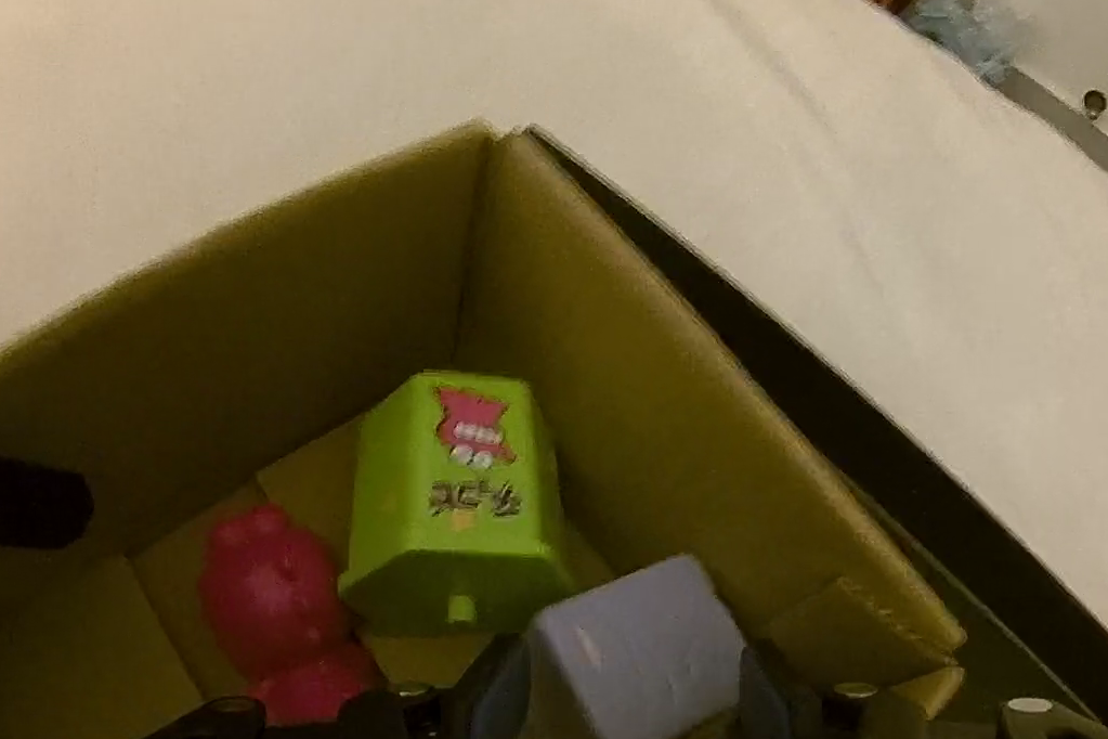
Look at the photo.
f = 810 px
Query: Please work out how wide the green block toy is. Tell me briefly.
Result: 51 mm, roughly.
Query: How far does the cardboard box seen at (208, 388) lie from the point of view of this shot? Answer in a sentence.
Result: It's about 181 mm away.
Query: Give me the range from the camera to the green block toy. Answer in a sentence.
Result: It's 179 mm away.
